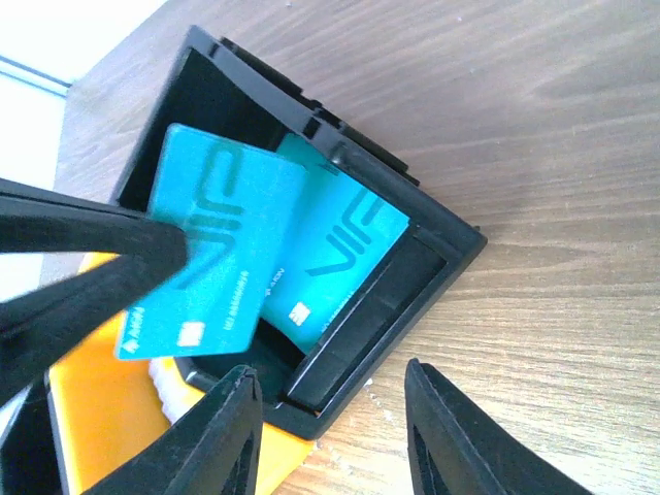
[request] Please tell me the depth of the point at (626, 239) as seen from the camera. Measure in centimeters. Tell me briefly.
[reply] It's about 14.5 cm away.
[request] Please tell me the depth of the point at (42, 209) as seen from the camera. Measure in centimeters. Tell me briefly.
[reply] It's about 10.4 cm away.
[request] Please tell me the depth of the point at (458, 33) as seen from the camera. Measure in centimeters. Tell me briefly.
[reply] It's about 20.2 cm away.
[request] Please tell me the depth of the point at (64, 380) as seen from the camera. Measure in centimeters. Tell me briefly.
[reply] It's about 26.2 cm away.
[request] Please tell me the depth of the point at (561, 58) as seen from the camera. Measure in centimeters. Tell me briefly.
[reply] It's about 16.9 cm away.
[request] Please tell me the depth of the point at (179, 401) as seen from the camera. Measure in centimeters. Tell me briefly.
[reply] It's about 26.9 cm away.
